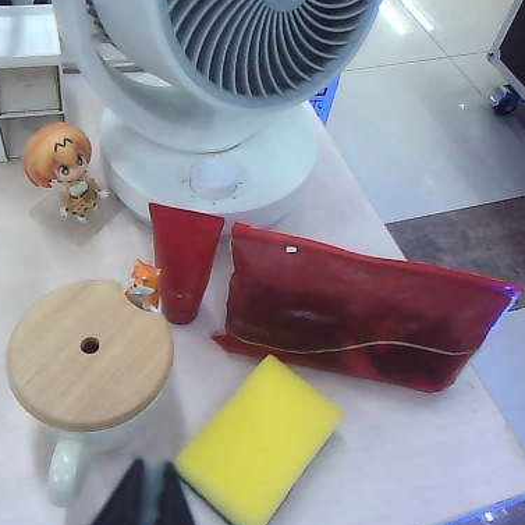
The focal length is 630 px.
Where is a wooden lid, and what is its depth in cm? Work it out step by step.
Position in the image: (88, 355)
Opposite edges: (27, 313), (149, 403)
Span in the image = sqrt((149 - 27)**2 + (403 - 313)**2) = 152 px
Real span ~ 10.1 cm
Depth = focal length * real span / span in the image = 630 * 10.1 / 152 = 41.9 cm
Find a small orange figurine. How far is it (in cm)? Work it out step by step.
Position in the image: (57, 148)
Opposite edges: (36, 131), (97, 202)
Span in the image = sqrt((97 - 36)**2 + (202 - 131)**2) = 94 px
Real span ~ 8.1 cm
Depth = focal length * real span / span in the image = 630 * 8.1 / 94 = 54.3 cm
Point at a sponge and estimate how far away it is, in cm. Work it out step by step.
Position in the image: (244, 461)
Opposite edges: (211, 505), (306, 382)
Span in the image = sqrt((306 - 211)**2 + (505 - 382)**2) = 155 px
Real span ~ 10.5 cm
Depth = focal length * real span / span in the image = 630 * 10.5 / 155 = 42.7 cm
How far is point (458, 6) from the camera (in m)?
2.377
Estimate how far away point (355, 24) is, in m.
0.465
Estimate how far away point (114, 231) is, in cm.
56.9
